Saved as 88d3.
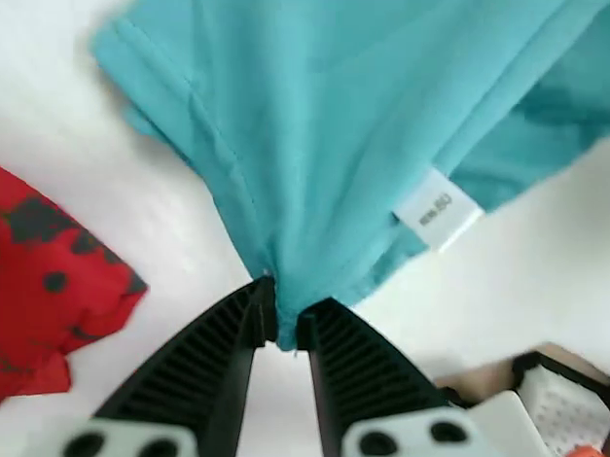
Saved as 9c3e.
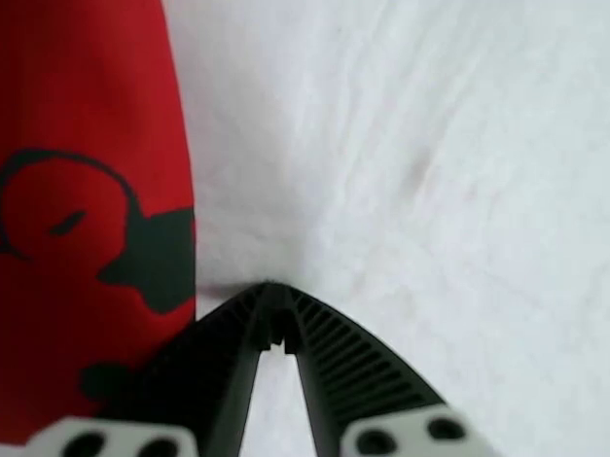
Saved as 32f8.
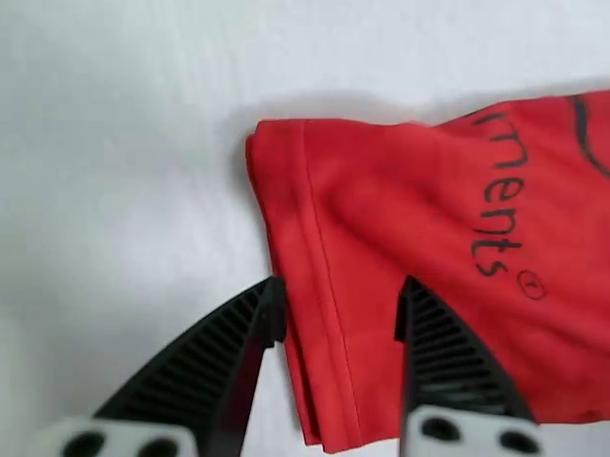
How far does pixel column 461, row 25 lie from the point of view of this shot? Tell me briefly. Close to 14.0 cm.
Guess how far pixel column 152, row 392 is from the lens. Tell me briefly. 8.5 cm from the camera.
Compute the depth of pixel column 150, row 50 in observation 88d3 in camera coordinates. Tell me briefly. Roughly 15.7 cm.
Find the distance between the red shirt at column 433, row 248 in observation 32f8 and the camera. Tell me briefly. Roughly 16.1 cm from the viewpoint.
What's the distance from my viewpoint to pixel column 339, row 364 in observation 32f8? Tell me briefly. 18.3 cm or so.
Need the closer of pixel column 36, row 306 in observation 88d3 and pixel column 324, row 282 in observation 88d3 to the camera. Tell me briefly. Pixel column 324, row 282 in observation 88d3 is nearer.
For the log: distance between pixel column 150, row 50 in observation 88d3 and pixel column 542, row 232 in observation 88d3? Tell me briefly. Roughly 19.0 cm in a straight line.
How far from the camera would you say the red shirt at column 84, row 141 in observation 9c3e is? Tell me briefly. I'd estimate 9.5 cm.
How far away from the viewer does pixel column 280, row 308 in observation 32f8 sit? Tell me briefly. 12.9 cm or so.
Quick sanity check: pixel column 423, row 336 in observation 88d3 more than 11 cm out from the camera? Yes
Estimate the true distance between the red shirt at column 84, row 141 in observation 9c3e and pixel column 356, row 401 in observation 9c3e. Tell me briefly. Approximately 7.8 cm.
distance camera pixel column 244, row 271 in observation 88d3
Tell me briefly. 21.6 cm or so.
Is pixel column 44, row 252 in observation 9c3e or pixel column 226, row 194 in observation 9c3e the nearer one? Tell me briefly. Should be pixel column 44, row 252 in observation 9c3e.
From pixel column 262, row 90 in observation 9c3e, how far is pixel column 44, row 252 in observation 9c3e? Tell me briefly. Approximately 6.4 cm.
